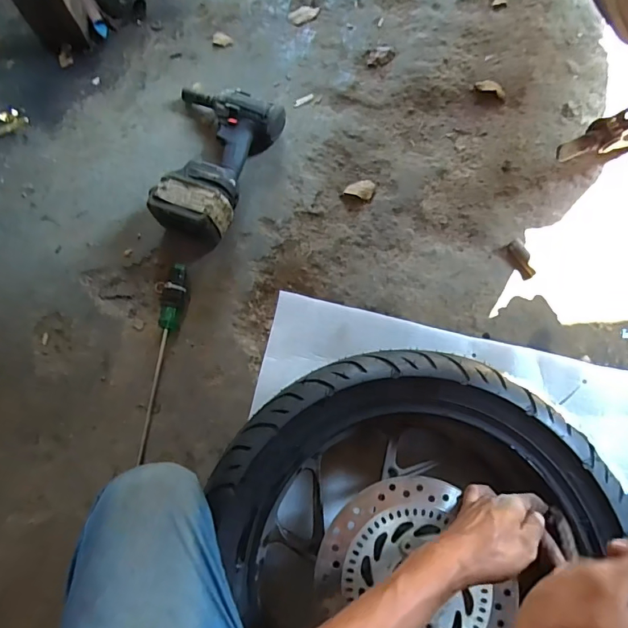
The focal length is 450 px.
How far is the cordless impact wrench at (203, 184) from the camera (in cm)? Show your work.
Edge pixels: (240, 90), (186, 234)
Actual span across the line of sight ≈ 25.7 cm
Apparent span = √((240 − 186)² + (234 − 90)²) = 154 px
Distance = focal length × actual span ÷ apparent span = 450 × 25.7 ÷ 154 = 75.1 cm
